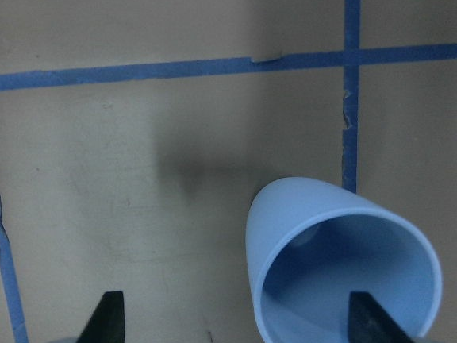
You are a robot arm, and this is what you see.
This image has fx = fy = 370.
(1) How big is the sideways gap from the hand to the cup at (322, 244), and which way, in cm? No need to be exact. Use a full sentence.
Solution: The lateral move that lines the hand up with the cup at (322, 244) is 7 cm to the right.
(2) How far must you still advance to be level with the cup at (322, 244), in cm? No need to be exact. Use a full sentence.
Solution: The forward offset of the cup at (322, 244) from the gripper's fingertips along the approach axis is 9 cm.
